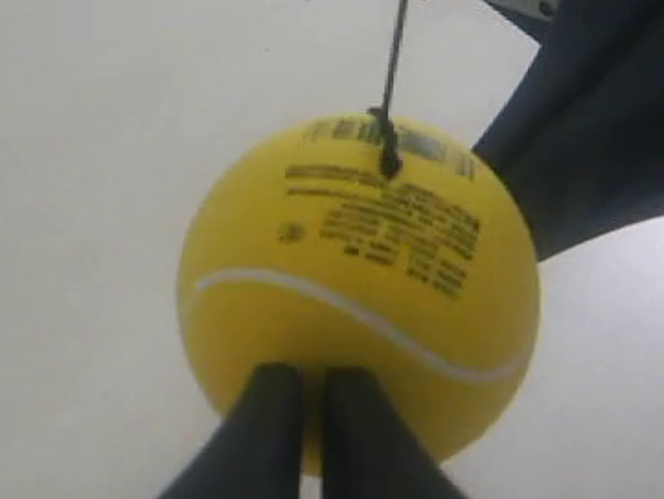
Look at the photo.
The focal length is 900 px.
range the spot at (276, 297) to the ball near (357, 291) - 0.5 in
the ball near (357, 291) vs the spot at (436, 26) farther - The spot at (436, 26)
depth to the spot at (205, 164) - 17.8 in
